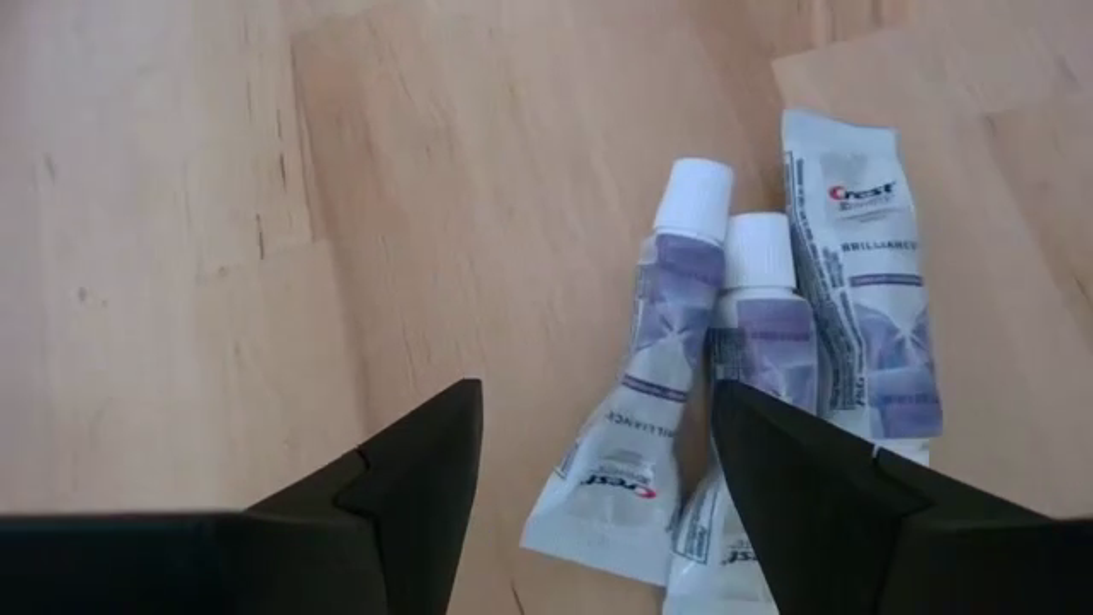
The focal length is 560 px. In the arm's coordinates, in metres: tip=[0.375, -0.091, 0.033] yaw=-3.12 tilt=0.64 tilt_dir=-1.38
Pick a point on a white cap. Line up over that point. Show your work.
White cap: pixel (692, 214)
Where the gripper would land: (605, 416)
Gap right in the picture: about 0.022 m
Gap up in the picture: about 0.046 m
Picture right, in the arm's axes = (cos(yaw), sin(yaw)) = (cos(-3.12), sin(-3.12)) = (-1.000, -0.022)
Picture up, in the arm's axes = (-sin(yaw), cos(yaw)) = (0.022, -1.000)
Move = gap right * picture right + gap up * picture up = 0.022 * (-1.000, -0.022) + 0.046 * (0.022, -1.000) = (-0.021, -0.046) m
New position = tip + move = (0.375, -0.091) + (-0.021, -0.046) = (0.354, -0.137) m
Length of the move = sqrt((-0.021)^2 + (-0.046)^2) = 0.051 m
Lined up before moving (within 0.02 m)? 0.051 >= 0.02, so no
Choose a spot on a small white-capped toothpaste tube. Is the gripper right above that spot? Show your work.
Small white-capped toothpaste tube: pixel (602, 520)
Where the gripper would land: (605, 416)
Gap right in the picture: about -0.002 m
Gap up in the picture: about -0.023 m
Picture right, in the arm's axes = (cos(yaw), sin(yaw)) = (cos(-3.12), sin(-3.12)) = (-1.000, -0.022)
Picture up, in the arm's axes = (-sin(yaw), cos(yaw)) = (0.022, -1.000)
Move = gap right * picture right + gap up * picture up = -0.002 * (-1.000, -0.022) + (-0.023) * (0.022, -1.000) = (0.001, 0.023) m
New position = tip + move = (0.375, -0.091) + (0.001, 0.023) = (0.376, -0.068) m
Length of the move = sqrt(0.001^2 + 0.023^2) = 0.023 m
Lined up (within 0.02 m)? 0.023 >= 0.02, so no
